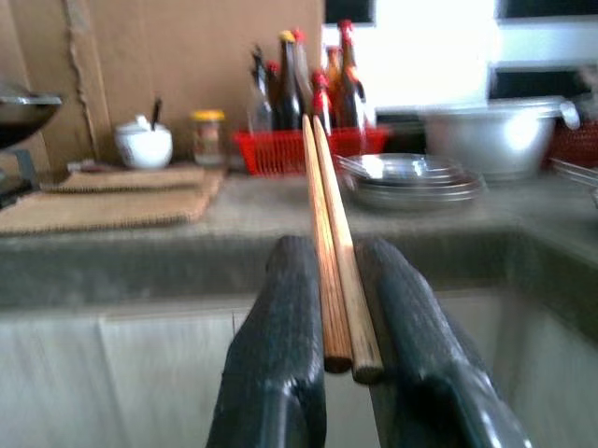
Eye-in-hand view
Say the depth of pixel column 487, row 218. 0.454 metres
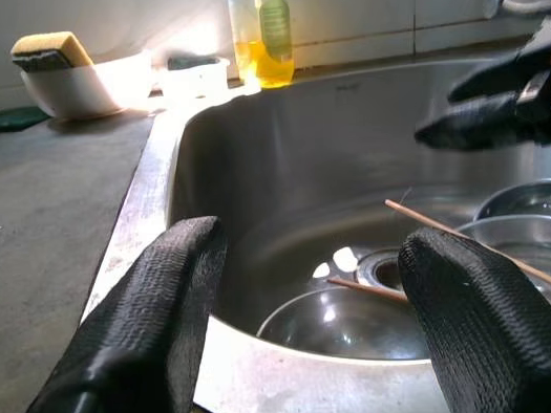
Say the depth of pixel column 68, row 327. 0.152 metres
